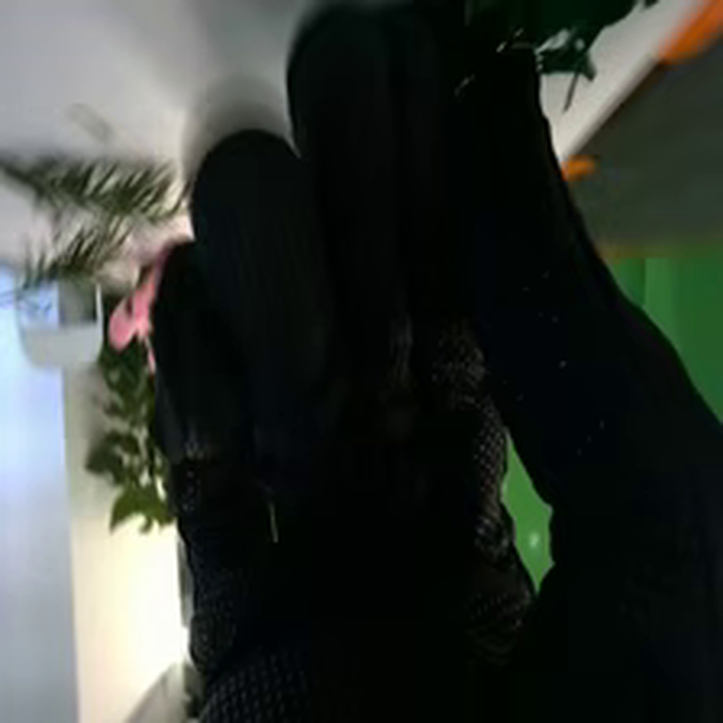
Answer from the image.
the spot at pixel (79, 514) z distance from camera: 2.48 meters.
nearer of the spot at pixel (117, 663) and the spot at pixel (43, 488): The spot at pixel (43, 488).
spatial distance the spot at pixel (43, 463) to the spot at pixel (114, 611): 0.80 meters.
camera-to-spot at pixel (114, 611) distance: 2.74 meters.
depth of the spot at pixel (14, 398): 2.39 meters.
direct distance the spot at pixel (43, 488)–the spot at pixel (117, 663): 0.95 meters.
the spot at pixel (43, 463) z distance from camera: 2.41 meters.
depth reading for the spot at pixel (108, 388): 2.68 meters.
